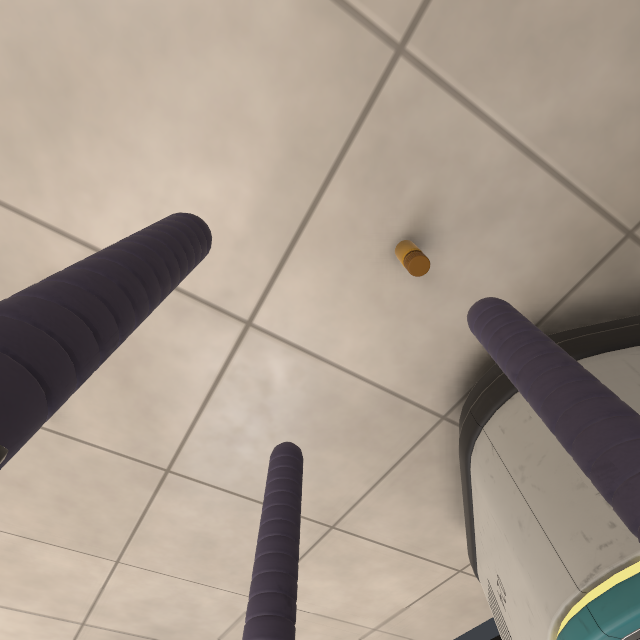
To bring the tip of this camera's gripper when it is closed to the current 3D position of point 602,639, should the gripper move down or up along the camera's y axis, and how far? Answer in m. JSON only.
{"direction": "down", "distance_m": 0.187}

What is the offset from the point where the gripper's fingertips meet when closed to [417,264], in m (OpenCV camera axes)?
(0.088, -0.061, 0.157)

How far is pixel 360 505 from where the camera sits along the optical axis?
0.55m

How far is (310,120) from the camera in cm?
29.4

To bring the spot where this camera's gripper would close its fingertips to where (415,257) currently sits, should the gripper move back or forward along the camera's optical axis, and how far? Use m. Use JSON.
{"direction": "forward", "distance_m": 0.154}

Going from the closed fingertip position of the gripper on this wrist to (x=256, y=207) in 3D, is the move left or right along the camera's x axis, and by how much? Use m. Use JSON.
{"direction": "left", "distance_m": 0.065}

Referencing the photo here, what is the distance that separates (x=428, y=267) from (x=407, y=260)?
2.0 centimetres

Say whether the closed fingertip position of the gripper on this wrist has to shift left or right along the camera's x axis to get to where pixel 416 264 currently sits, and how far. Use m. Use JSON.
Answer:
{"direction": "right", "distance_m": 0.087}

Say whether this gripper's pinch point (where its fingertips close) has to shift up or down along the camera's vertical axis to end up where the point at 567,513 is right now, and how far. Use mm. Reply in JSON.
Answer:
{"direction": "down", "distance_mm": 133}

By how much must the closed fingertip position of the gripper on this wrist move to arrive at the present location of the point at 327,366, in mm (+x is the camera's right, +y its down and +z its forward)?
(8, 50, 278)

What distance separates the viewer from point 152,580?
65.9 centimetres

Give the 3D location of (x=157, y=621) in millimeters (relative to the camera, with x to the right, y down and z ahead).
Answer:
(-369, 685, 741)

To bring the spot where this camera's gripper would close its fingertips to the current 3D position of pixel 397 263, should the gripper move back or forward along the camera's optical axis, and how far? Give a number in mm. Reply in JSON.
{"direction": "forward", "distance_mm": 215}

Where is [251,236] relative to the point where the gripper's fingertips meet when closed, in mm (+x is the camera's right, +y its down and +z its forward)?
(-73, -97, 200)

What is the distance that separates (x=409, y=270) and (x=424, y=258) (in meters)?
0.02

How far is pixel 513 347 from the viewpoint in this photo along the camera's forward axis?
0.10m

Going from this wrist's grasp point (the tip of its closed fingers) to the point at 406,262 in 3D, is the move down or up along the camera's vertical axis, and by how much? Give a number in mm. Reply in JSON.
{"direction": "up", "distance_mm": 64}

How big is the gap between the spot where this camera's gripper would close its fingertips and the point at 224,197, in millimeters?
244

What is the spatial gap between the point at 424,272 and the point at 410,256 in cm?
2.0

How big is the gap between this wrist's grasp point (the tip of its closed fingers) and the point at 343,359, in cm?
27.7
